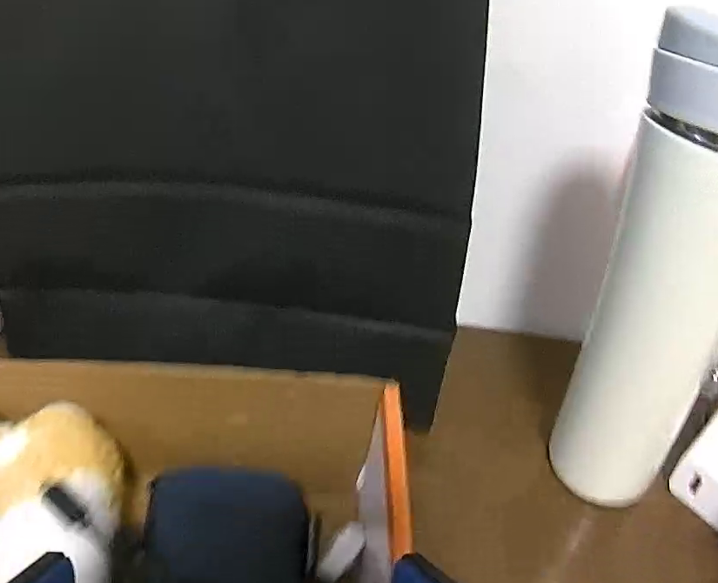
> Compared with pixel (490,237), is pixel (432,287) farther from the camera? (Y/N)
N
> Compared with pixel (412,310), is pixel (510,371) farther from the camera? (Y/N)
Y
> Compared with pixel (50,452), is pixel (627,65) farther from the camera? (Y/N)
Y
> Can you tell if pixel (608,558) is more than 15 cm away from the camera? (Y/N)
Y
> Measure how far pixel (432,287) and pixel (627,65) are from each other.
approximately 18.8 cm
